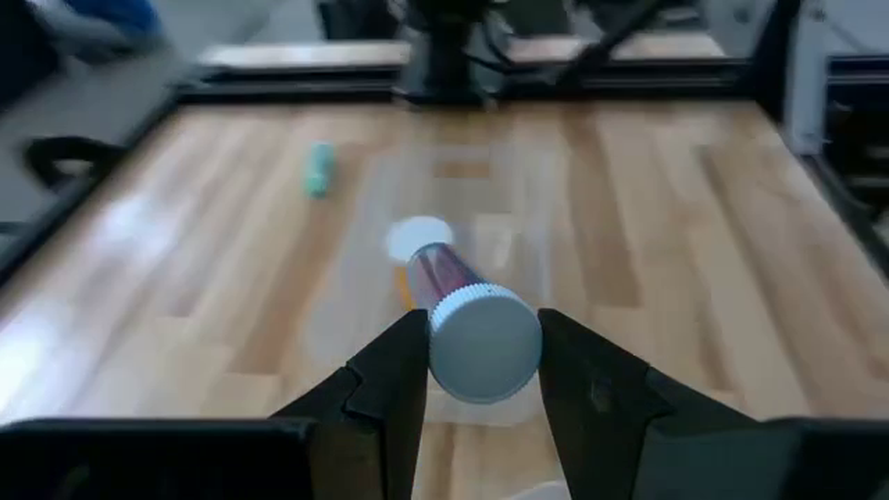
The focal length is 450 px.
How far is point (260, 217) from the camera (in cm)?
45.4
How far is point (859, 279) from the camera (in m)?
0.354
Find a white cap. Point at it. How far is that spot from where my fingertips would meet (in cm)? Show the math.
Where the fingertips would meet: pixel (489, 332), depth ≈ 11.0 cm
White cap: pixel (486, 346), depth ≈ 10.1 cm
Ahead = object depth - fingertip depth = 10.1 - 11.0 = -0.9 cm
Right of the fingertips ≈ -0.1 cm
Down from the fingertips ≈ 0.2 cm
Distance = √(ahead² + right² + down²) = √((-0.9)² + (-0.1)² + 0.2²) = 0.9 cm
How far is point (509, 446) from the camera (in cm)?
28.5
